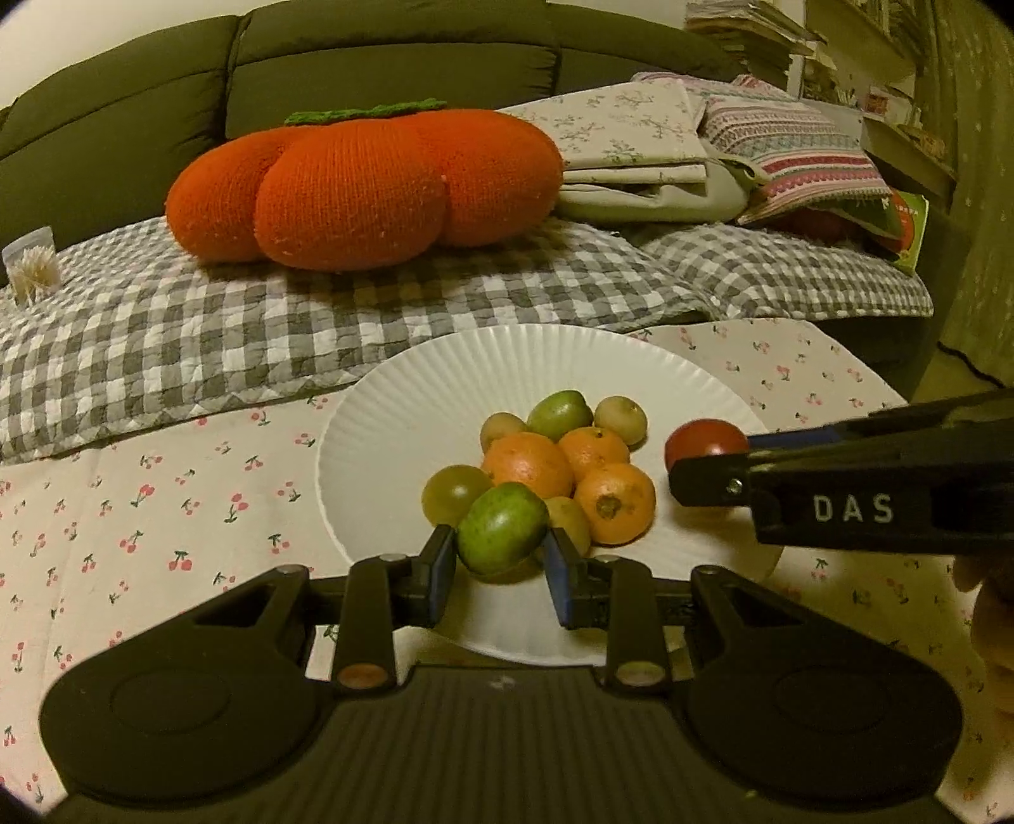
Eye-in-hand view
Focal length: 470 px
The width across the green fruit seen at (x=505, y=525) works out to 32 mm.
In this image, the depth of the grey checked blanket seen at (x=146, y=338) is roughly 249 mm.
The straight-line distance between the tomato seen at (x=705, y=436) and the green fruit seen at (x=505, y=525) is 88 mm.
Of the tomato seen at (x=705, y=436) and the white ribbed plate, the more distant from the viewpoint is the white ribbed plate.
